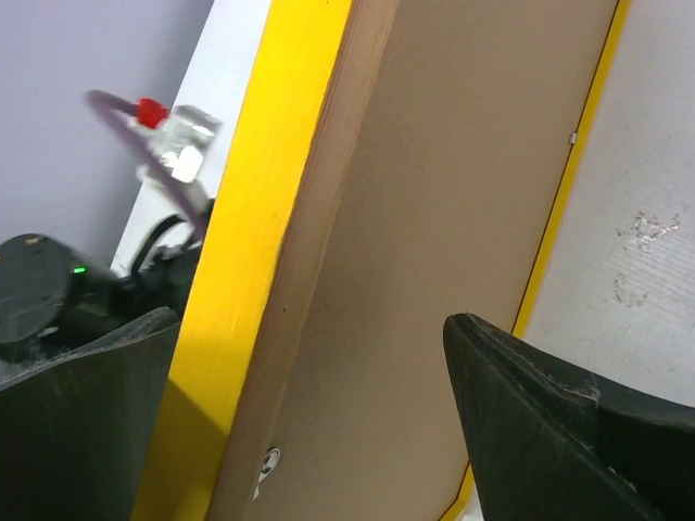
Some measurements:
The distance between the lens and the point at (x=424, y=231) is 16.9 centimetres.
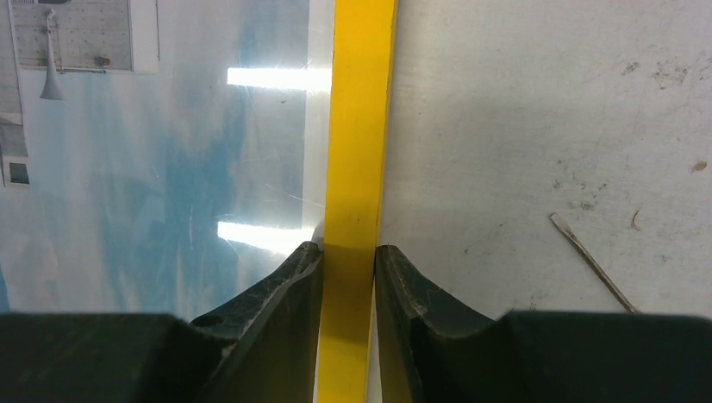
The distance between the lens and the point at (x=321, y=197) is 15.7 centimetres.
